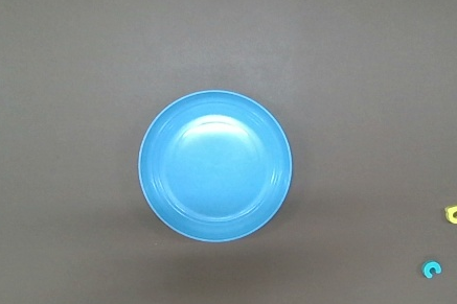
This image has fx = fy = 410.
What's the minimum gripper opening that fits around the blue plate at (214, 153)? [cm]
19.6 centimetres
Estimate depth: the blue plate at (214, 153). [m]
0.541 metres
